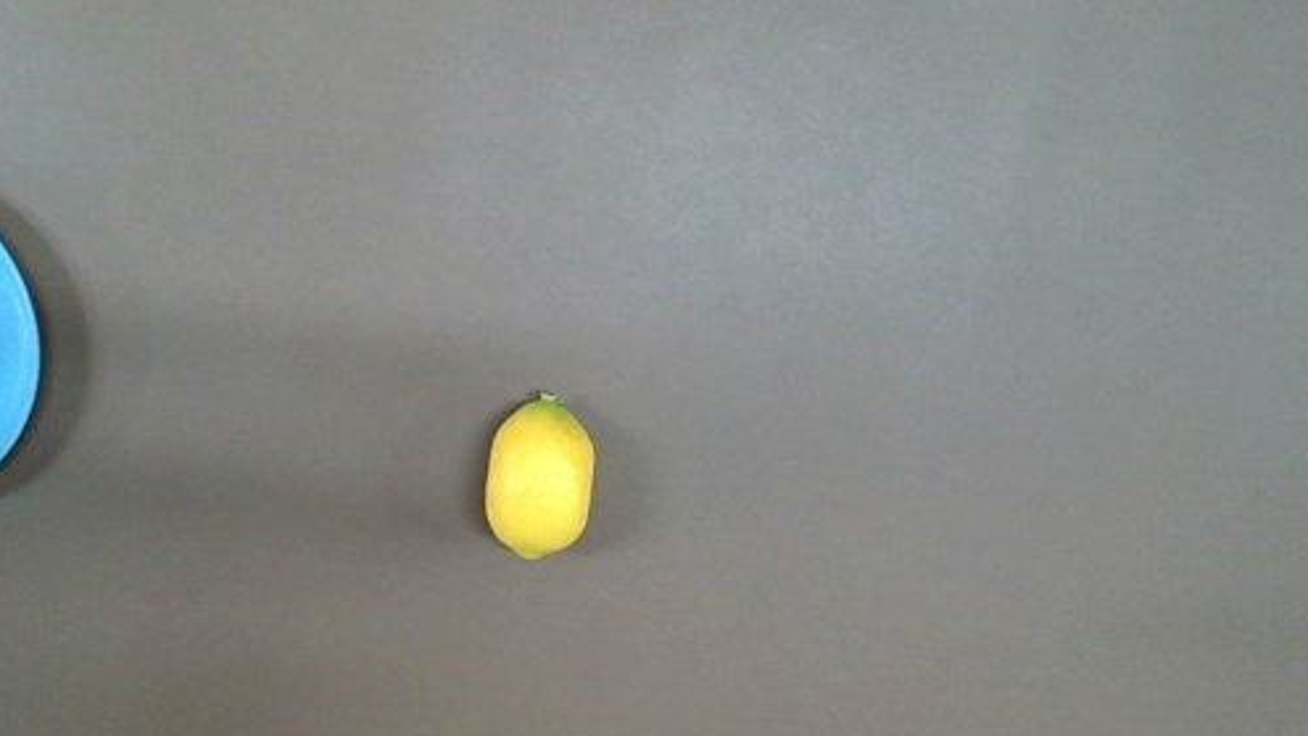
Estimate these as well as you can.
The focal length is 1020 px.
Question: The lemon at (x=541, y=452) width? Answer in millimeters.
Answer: about 56mm

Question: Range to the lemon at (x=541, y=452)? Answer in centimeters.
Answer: about 54.9cm

